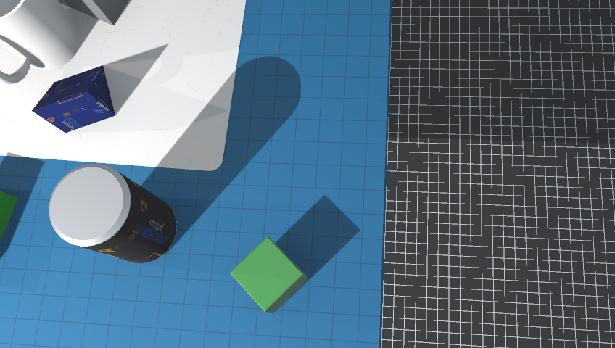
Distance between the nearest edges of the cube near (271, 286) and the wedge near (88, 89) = 21.5 cm
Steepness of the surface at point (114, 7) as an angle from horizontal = 90 degrees
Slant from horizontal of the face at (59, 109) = 90 degrees
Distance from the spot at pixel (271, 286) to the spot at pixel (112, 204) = 14.7 cm
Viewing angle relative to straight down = 16 degrees
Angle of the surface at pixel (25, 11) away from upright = 0 degrees
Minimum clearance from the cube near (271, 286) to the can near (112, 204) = 7.4 cm
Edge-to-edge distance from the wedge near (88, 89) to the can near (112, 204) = 9.3 cm
